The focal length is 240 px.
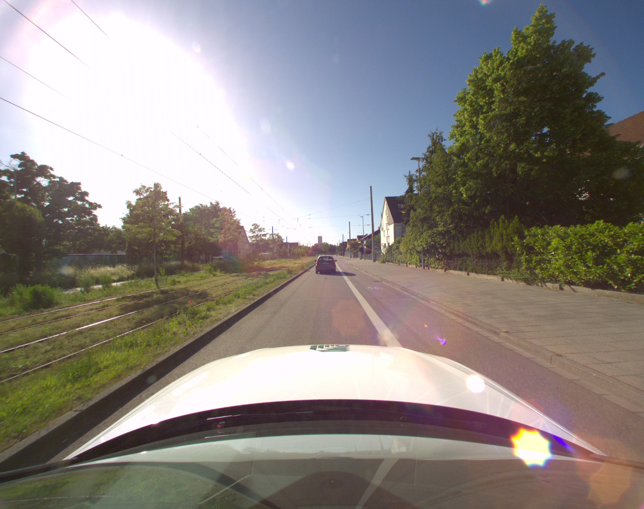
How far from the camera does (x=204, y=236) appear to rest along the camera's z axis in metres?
36.9

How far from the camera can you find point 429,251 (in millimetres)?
16191

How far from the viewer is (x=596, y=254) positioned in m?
6.66

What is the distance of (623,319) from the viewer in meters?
4.50

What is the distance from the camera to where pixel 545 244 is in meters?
8.19

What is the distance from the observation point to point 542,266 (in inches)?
332

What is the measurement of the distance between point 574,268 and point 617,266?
3.39 feet

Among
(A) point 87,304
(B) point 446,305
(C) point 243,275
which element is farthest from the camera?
(C) point 243,275

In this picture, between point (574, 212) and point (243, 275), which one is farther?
point (243, 275)

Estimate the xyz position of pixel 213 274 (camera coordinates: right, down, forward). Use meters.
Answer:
(-9.22, 1.72, 19.61)

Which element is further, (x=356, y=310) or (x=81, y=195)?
(x=81, y=195)

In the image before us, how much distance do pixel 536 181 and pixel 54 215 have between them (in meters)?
34.7

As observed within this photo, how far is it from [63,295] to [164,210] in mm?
7542

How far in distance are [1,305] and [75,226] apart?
20.5 m

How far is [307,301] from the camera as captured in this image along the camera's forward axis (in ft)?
25.6

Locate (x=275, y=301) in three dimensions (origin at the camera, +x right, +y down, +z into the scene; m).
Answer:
(-1.68, 1.56, 7.87)

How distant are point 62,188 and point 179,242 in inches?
625

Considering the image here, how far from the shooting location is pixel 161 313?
21.7 feet

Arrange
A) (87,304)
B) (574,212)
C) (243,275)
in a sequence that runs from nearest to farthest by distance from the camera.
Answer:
(87,304) → (574,212) → (243,275)

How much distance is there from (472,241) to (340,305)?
8336 millimetres

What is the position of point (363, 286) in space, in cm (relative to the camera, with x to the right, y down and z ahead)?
(178, 157, 1151)

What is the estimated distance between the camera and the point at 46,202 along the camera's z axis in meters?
22.2

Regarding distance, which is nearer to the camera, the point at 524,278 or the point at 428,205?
the point at 524,278
